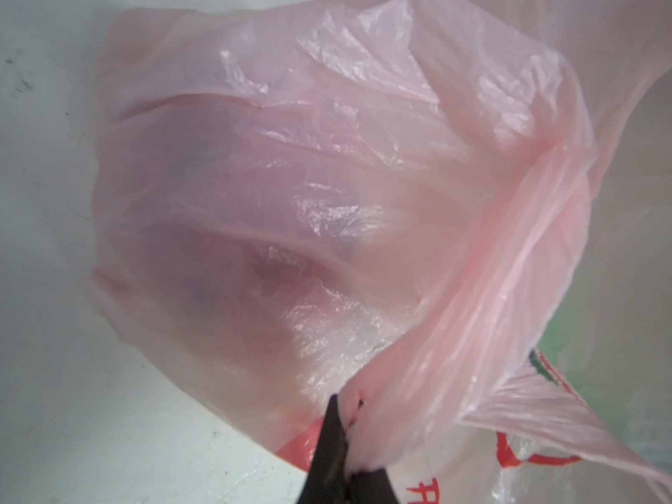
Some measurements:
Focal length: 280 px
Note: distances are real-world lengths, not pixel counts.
- Distance (point (117, 486), point (350, 418)): 11.4 centimetres
- farther item, point (213, 464) vs point (92, 250): point (213, 464)
- viewer distance to point (34, 377): 11.0 centimetres
